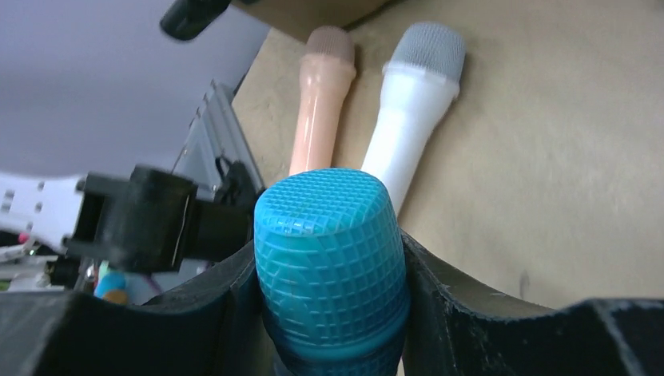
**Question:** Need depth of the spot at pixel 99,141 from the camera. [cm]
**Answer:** 54.0 centimeters.

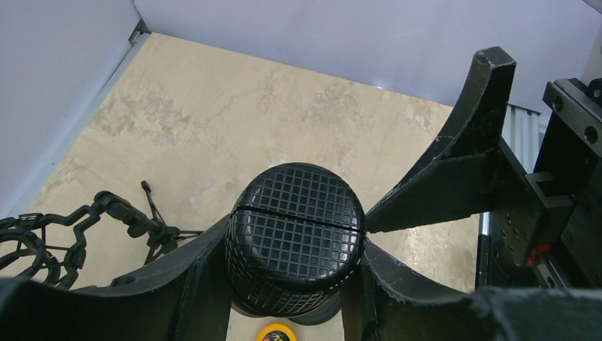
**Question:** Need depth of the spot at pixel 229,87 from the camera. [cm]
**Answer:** 58.8 centimeters.

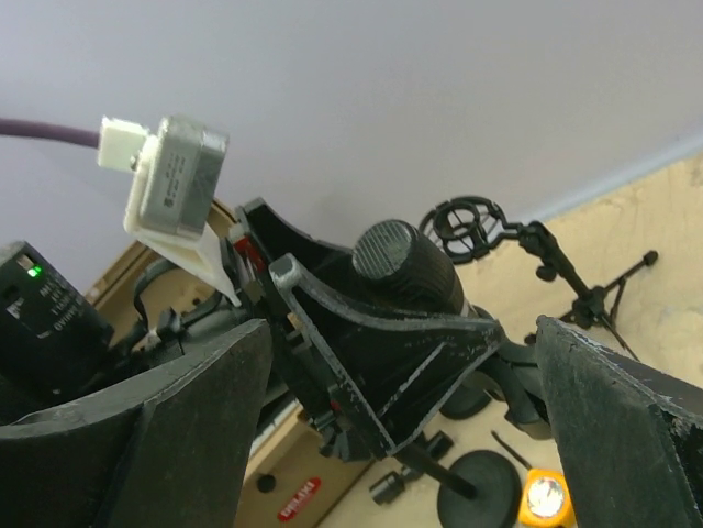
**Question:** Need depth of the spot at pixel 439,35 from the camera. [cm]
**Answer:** 62.8 centimeters.

